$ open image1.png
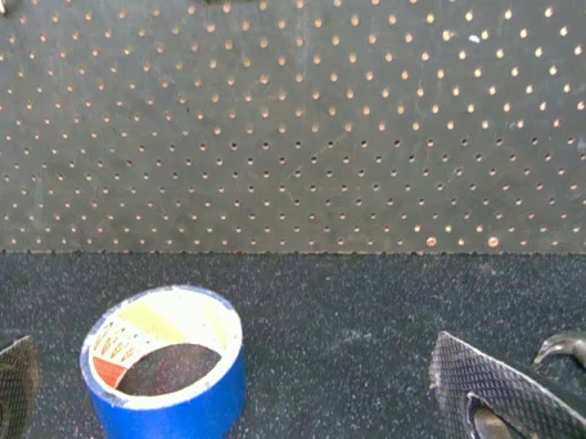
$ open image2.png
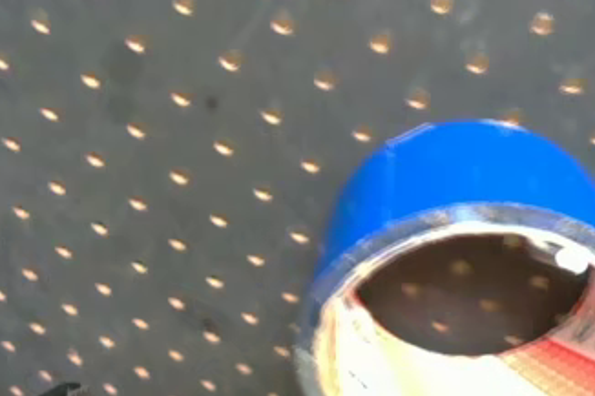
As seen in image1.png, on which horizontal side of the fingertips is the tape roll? left
